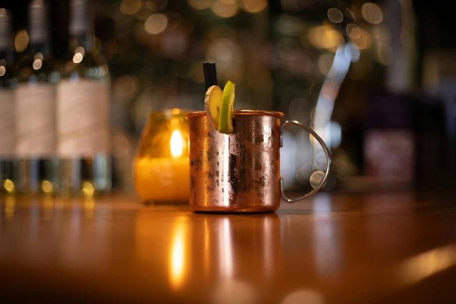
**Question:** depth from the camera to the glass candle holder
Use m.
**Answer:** 0.893

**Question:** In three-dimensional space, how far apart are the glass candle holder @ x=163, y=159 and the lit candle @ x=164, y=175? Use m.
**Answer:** 0.018

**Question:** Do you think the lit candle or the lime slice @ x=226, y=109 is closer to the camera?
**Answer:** lime slice

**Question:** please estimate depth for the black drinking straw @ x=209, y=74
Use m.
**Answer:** 0.797

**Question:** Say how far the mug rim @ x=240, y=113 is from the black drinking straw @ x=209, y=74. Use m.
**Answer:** 0.074

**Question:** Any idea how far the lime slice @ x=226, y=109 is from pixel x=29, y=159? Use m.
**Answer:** 0.454

